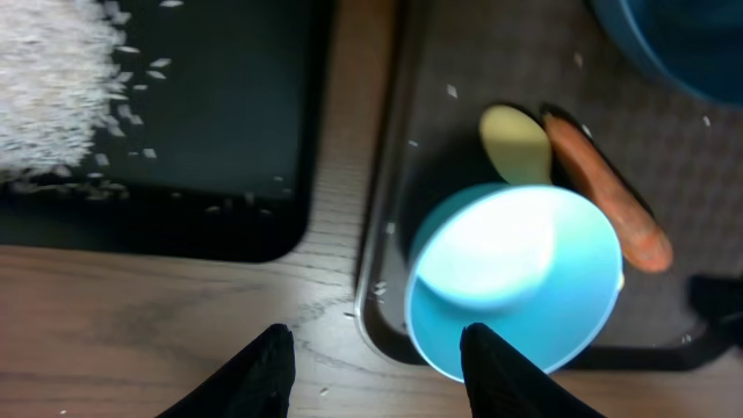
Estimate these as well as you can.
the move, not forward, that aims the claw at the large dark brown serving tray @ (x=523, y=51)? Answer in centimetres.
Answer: right by 8.1 centimetres / up by 6.0 centimetres
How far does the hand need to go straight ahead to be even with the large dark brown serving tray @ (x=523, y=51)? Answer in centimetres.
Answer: 14.9 centimetres
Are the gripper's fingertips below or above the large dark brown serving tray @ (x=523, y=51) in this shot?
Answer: below
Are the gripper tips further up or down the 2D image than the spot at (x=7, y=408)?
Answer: up
